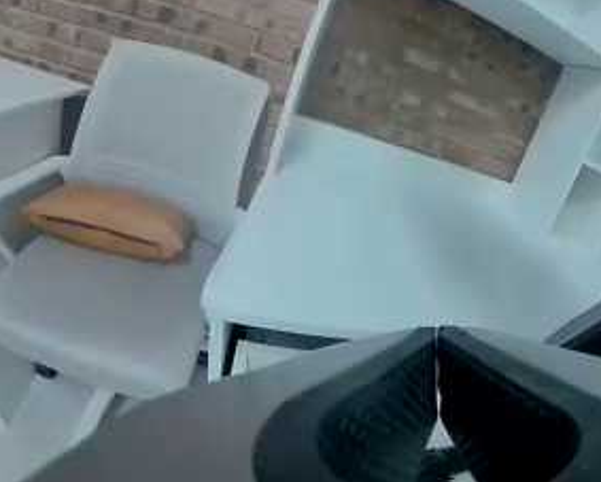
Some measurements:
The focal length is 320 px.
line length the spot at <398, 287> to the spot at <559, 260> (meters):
0.499
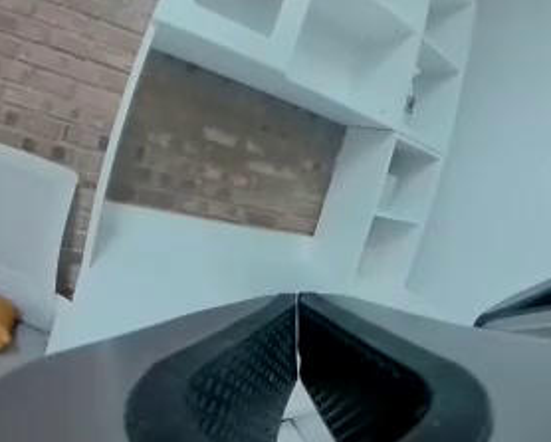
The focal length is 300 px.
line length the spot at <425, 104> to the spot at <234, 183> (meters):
0.739
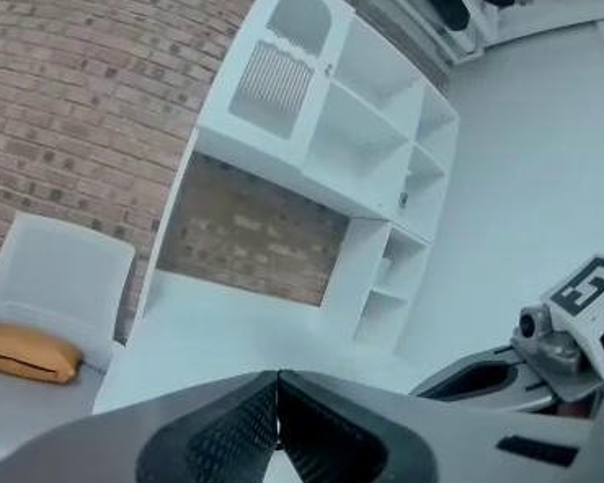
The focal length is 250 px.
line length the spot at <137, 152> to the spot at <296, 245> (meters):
0.708
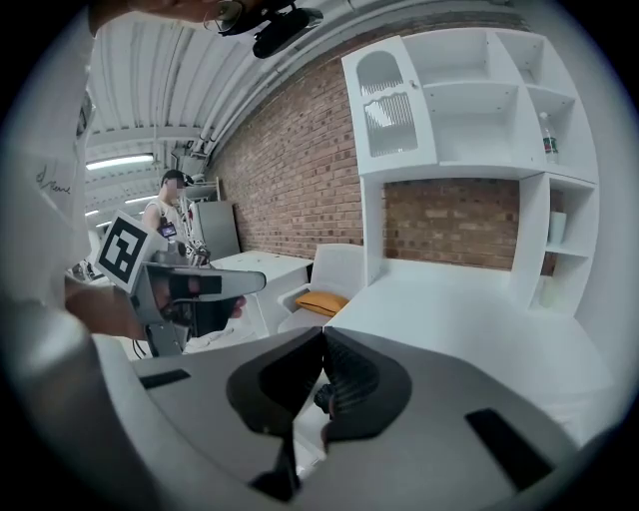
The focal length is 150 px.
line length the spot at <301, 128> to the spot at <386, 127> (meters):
0.895
